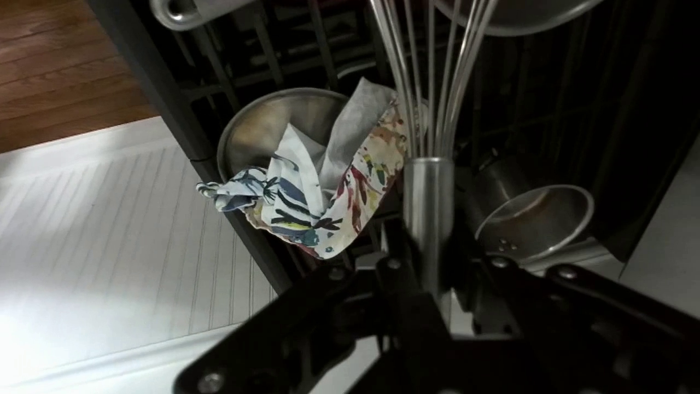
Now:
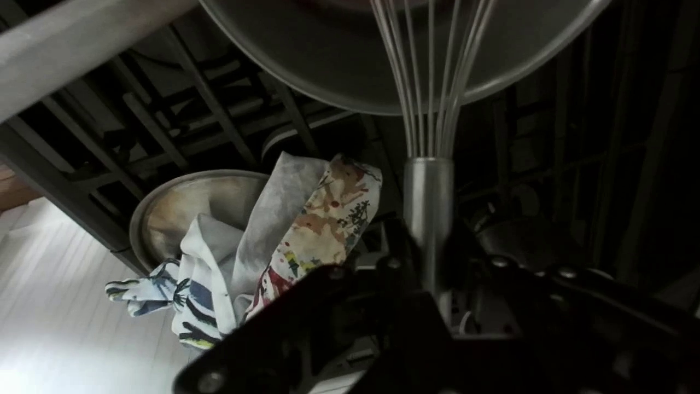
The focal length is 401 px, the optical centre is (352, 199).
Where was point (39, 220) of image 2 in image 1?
[9, 172]
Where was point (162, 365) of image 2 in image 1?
[165, 305]
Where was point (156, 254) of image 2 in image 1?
[233, 164]
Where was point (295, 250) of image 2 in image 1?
[371, 154]
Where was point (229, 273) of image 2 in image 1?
[318, 169]
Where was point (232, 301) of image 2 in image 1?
[321, 191]
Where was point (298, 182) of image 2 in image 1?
[374, 102]
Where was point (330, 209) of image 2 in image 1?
[397, 125]
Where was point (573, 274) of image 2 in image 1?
on the gripper
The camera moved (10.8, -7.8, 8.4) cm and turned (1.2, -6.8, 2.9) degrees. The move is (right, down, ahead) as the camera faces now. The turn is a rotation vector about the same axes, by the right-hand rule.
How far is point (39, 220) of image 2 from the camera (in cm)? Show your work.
In image 1: (9, 172)
Lens distortion: small
With the camera's turn undone = (9, 172) rotated by (-1.2, 6.8, -2.9) degrees = (84, 197)
Parallax in x = 84 - 39 = 45 px
Pixels from centre = 84 - 352 = -268 px
Depth = (focal length * move right - pixels from centre * move ahead) / parallax = (401 * 10.8 - (-268) * 8.4) / 45 = (4330.8 - (-2251.2)) / 45 = 6582 / 45 = 146.3 cm
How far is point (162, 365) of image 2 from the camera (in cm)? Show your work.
In image 1: (165, 305)
Lens distortion: small
With the camera's turn undone = (165, 305) rotated by (-1.2, 6.8, -2.9) degrees = (225, 317)
Parallax in x = 225 - 162 = 63 px
Pixels from centre = 225 - 352 = -127 px
Depth = (focal length * move right - pixels from centre * move ahead) / parallax = (401 * 10.8 - (-127) * 8.4) / 63 = (4330.8 - (-1066.8)) / 63 = 5397.6 / 63 = 85.7 cm
